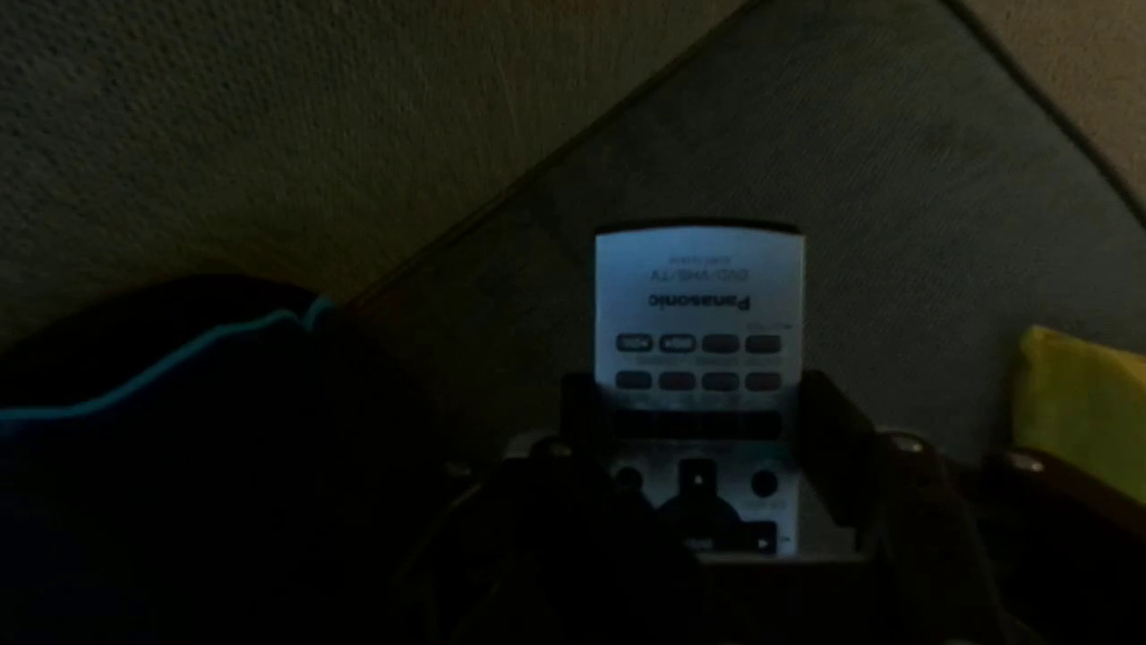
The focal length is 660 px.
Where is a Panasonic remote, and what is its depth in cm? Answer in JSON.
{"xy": [698, 364], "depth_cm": 15.9}
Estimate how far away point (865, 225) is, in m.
0.332
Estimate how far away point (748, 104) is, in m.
0.342
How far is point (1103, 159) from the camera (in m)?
0.332
